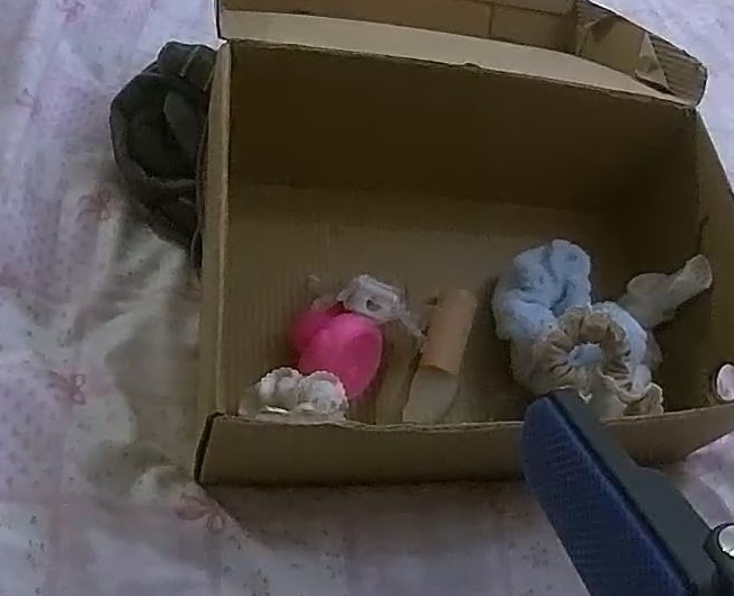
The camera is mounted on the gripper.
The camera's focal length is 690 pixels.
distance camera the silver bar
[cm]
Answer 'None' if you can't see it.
None
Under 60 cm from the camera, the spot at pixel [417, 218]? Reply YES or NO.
YES
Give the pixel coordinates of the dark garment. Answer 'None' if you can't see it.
[158, 144]
